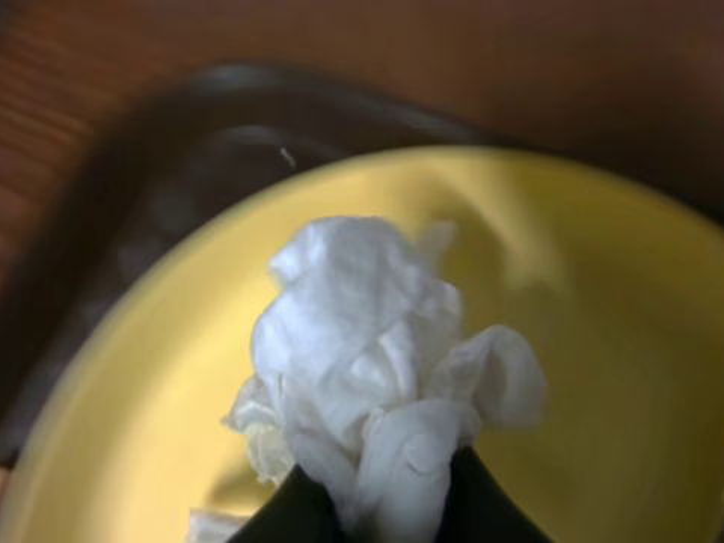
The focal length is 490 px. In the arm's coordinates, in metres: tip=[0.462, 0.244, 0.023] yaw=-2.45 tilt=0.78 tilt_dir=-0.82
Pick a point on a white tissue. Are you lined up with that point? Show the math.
White tissue: at (374, 391)
Where the gripper would land if lowered vertically: (377, 448)
Offset right in the image ≈ 0.001 m
Offset up in the image ≈ 0.009 m
Image right, in the arm's axes = (cos(yaw), sin(yaw)) = (cos(-2.45), sin(-2.45)) = (-0.770, -0.638)
Image up, in the arm's axes = (-sin(yaw), cos(yaw)) = (0.638, -0.770)
Move = offset right * image right + offset up * image up = 0.001 * (-0.770, -0.638) + 0.009 * (0.638, -0.770) = (0.005, -0.008) m
New position = tip + move = (0.462, 0.244) + (0.005, -0.008) = (0.467, 0.236) m
Length of the move = sqrt(0.005^2 + (-0.008)^2) = 0.009 m
Lined up (within 0.02 m)? 0.009 < 0.02, so yes
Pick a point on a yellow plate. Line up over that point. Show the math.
Yellow plate: at (652, 309)
Where the gripper would land if lowered vertically: (377, 448)
Offset right in the image ≈ 0.069 m
Offset up in the image ≈ 0.035 m
Image right, in the arm's axes = (cos(yaw), sin(yaw)) = (cos(-2.45), sin(-2.45)) = (-0.770, -0.638)
Image up, in the arm's axes = (-sin(yaw), cos(yaw)) = (0.638, -0.770)
Move = offset right * image right + offset up * image up = 0.069 * (-0.770, -0.638) + 0.035 * (0.638, -0.770) = (-0.031, -0.071) m
New position = tip + move = (0.462, 0.244) + (-0.031, -0.071) = (0.431, 0.173) m
Length of the move = sqrt((-0.031)^2 + (-0.071)^2) = 0.077 m
Lined up before moving (within 0.02 m)? 0.077 >= 0.02, so no
